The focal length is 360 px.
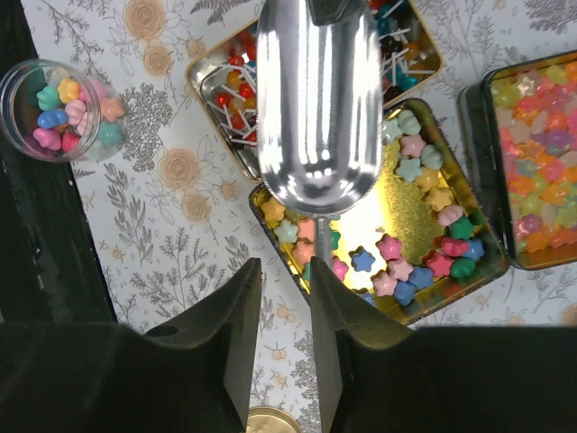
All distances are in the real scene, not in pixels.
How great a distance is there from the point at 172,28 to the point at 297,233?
0.229 metres

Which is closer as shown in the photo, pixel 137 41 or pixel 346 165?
pixel 346 165

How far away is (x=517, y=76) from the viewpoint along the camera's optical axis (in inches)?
12.39

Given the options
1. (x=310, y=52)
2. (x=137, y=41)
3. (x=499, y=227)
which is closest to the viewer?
(x=310, y=52)

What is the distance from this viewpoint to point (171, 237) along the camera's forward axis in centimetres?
36.2

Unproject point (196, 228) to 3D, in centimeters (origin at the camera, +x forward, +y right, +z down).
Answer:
(36.0, -9.3, 0.8)

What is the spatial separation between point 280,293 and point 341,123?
0.790 ft

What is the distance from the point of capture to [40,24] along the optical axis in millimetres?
341

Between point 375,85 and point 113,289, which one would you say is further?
point 113,289

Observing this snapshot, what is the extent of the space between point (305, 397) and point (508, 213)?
27.0cm

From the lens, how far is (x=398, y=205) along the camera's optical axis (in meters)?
0.343

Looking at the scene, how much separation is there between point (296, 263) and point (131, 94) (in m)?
0.233

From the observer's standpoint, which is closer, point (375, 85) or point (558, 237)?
point (375, 85)

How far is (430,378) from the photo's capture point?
0.032 m

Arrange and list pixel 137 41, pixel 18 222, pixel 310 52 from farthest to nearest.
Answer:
1. pixel 18 222
2. pixel 137 41
3. pixel 310 52

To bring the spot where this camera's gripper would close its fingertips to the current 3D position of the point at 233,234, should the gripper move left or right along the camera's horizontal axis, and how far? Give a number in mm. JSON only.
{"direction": "left", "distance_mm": 55}

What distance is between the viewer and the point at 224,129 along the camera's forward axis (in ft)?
1.076

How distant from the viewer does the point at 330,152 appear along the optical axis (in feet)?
0.520

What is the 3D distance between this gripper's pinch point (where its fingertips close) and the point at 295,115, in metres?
0.067

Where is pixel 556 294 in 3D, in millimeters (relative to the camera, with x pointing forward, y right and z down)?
(353, 270, 75)

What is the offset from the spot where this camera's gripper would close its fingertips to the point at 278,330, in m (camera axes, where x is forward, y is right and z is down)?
(0.221, -0.010, 0.096)

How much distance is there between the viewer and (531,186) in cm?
32.9

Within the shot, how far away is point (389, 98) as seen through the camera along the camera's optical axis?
324 millimetres

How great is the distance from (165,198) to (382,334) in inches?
12.73

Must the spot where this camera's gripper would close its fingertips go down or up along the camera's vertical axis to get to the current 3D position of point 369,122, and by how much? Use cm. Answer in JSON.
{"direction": "up", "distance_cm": 6.3}

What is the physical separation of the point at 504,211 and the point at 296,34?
240 millimetres

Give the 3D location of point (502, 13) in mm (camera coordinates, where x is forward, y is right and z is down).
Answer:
(323, 197, -190)
